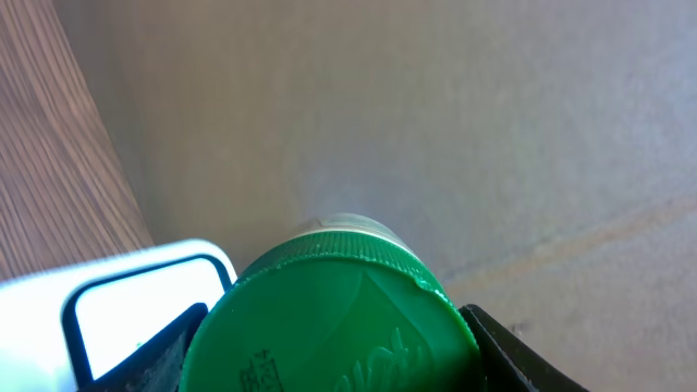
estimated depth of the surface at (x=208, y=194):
29.2 centimeters
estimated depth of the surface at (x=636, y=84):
18.8 centimeters
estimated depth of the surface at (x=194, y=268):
20.7 centimeters
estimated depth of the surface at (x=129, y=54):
31.8 centimeters
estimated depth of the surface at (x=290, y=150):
26.4 centimeters
